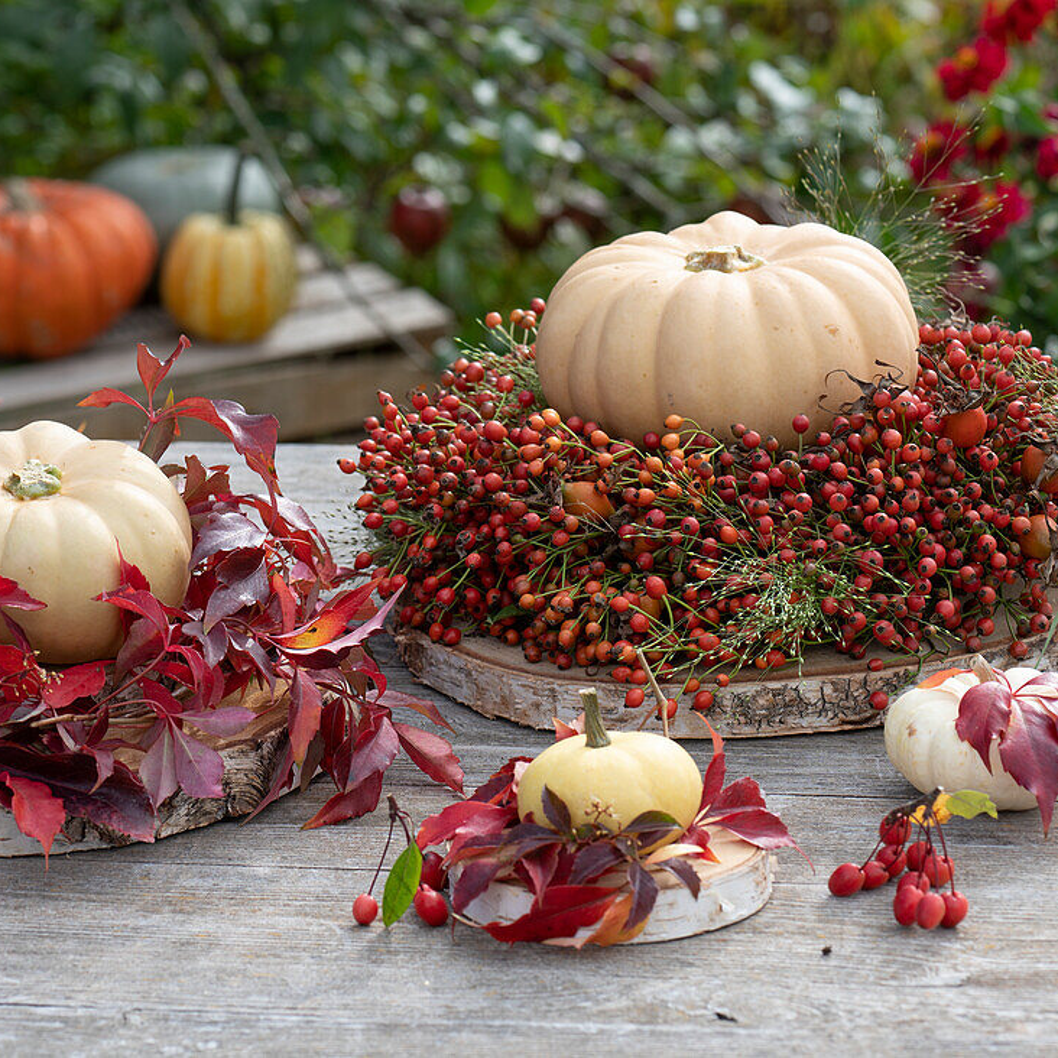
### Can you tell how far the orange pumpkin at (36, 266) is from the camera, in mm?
Approx. 1733 mm.

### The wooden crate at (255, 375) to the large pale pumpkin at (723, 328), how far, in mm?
Approx. 845 mm.

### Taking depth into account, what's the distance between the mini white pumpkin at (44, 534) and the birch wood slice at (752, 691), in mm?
Approx. 319 mm.

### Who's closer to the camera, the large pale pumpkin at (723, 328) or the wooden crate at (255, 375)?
The large pale pumpkin.

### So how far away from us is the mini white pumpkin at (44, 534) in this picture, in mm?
Approx. 939 mm.

